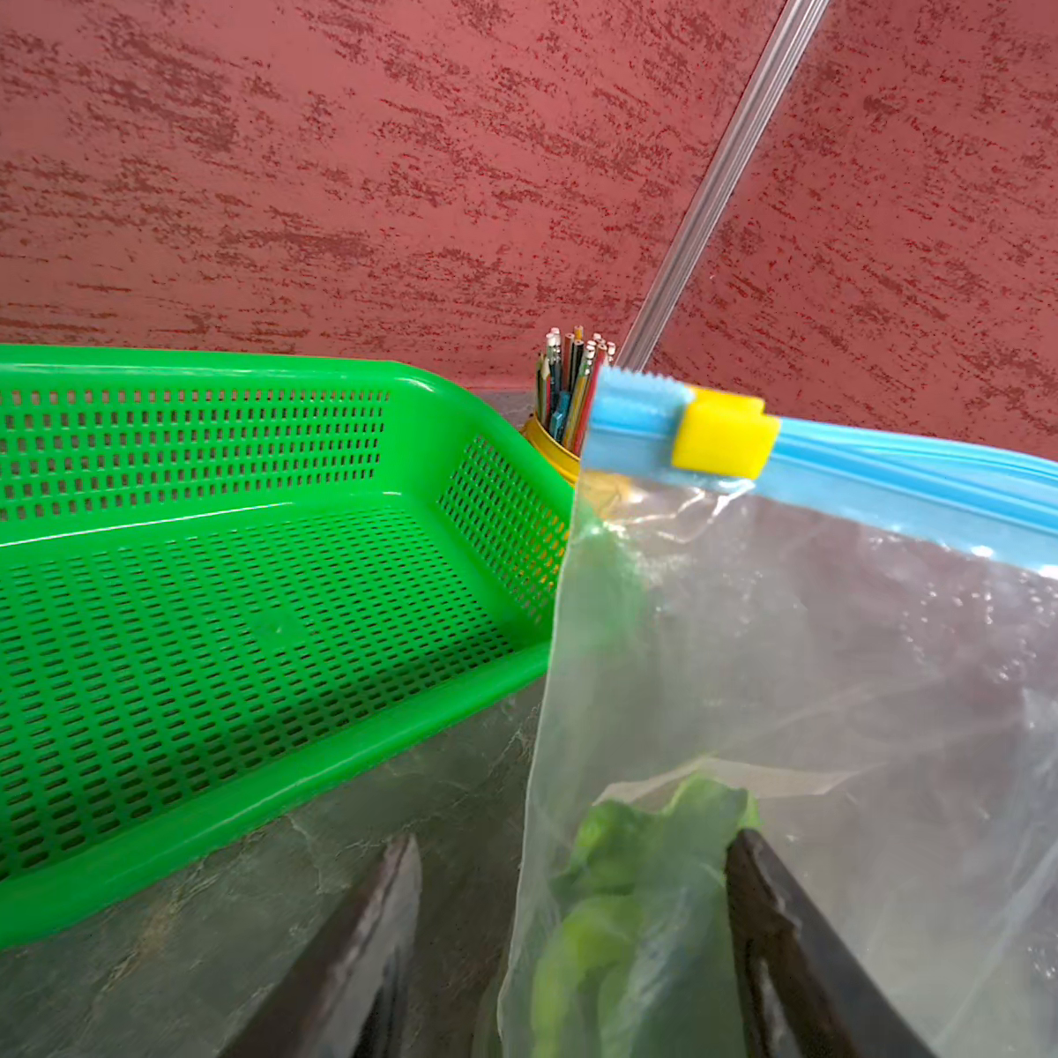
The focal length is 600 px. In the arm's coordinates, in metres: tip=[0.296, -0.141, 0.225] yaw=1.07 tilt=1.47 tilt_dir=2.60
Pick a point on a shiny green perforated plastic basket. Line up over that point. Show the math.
Shiny green perforated plastic basket: at (98, 595)
Spot straight below the gripper: below the image
Gap right in the image ≈ -0.189 m
Gap up in the image ≈ 0.196 m
Image right, in the arm's axes = (cos(yaw), sin(yaw)) = (cos(1.07), sin(1.07)) = (0.480, 0.877)
Image up, in the arm's axes = (-sin(yaw), cos(yaw)) = (-0.877, 0.480)
Move = gap right · image right + gap up · image up = -0.189 · (0.480, 0.877) + 0.196 · (-0.877, 0.480) = (-0.263, -0.072) m
Target = tip + move = (0.296, -0.141) + (-0.263, -0.072) = (0.033, -0.213) m
Distance to move = √((-0.263)² + (-0.072)²) = 0.273 m
Lined up before moving (within 0.02 m)? 0.273 ≥ 0.02, so no
